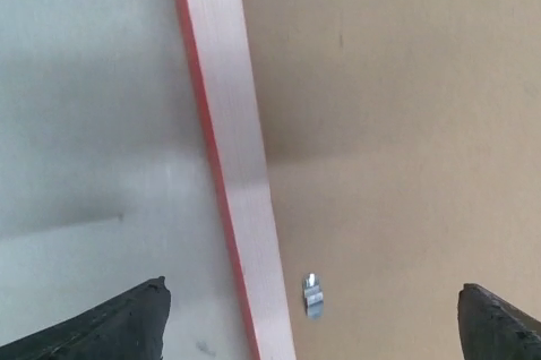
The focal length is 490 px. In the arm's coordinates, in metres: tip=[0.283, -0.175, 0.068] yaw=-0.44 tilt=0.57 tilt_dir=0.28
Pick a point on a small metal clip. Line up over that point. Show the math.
Small metal clip: at (310, 281)
Going straight down, the gripper lands at: (260, 218)
Error right in the picture ~ 0.023 m
Error up in the picture ~ -0.040 m
Picture right, in the arm's axes = (cos(yaw), sin(yaw)) = (cos(-0.44), sin(-0.44)) = (0.905, -0.426)
Picture up, in the arm's axes = (-sin(yaw), cos(yaw)) = (0.426, 0.905)
Move = error right * picture right + error up * picture up = 0.023 * (0.905, -0.426) + (-0.040) * (0.426, 0.905) = (0.004, -0.046) m
Goal = tip + move = (0.283, -0.175) + (0.004, -0.046) = (0.287, -0.221) m
Length of the move = sqrt(0.004**2 + (-0.046)**2) = 0.046 m
Already lined up (within 0.02 m)? 0.046 >= 0.02, so no
